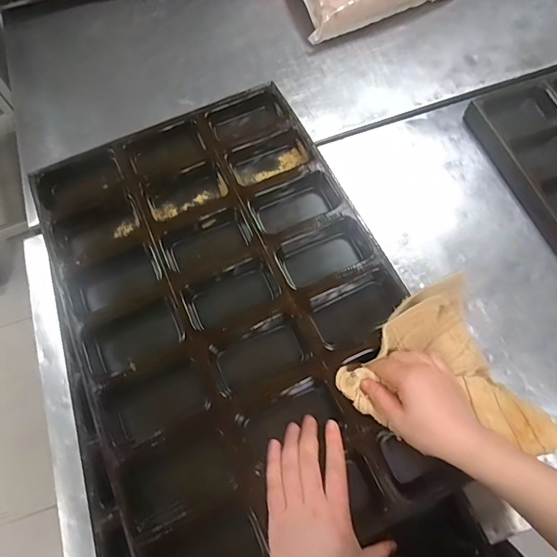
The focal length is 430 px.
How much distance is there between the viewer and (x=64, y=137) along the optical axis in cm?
71.4

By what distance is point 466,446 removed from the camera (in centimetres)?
39.6

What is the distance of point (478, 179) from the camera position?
0.689 m

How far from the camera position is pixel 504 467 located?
38.0cm

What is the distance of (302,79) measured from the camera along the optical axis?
2.495 feet

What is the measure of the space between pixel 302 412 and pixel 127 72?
66.8 cm

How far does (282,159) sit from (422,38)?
405 millimetres

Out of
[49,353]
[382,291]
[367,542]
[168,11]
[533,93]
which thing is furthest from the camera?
[168,11]

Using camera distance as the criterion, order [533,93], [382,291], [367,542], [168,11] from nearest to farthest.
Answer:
1. [367,542]
2. [382,291]
3. [533,93]
4. [168,11]

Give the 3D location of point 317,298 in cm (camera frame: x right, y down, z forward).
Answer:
(4.8, 2.4, 53.5)

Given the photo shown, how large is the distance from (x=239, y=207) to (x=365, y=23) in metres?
0.469

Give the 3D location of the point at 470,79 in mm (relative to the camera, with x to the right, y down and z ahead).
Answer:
(336, -349, 746)

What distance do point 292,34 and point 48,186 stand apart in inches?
20.48

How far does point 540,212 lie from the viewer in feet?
2.134

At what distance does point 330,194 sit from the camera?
0.598m

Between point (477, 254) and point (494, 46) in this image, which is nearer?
point (477, 254)

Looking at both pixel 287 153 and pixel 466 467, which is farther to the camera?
pixel 287 153

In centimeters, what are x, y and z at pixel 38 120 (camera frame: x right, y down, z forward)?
(-42.7, -28.3, 73.2)

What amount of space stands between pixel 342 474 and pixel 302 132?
449 millimetres

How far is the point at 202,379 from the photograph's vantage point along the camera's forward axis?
19.41 inches

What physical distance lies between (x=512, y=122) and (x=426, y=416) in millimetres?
574

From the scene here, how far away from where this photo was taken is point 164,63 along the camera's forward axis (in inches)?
30.20

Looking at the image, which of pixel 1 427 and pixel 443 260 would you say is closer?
pixel 443 260
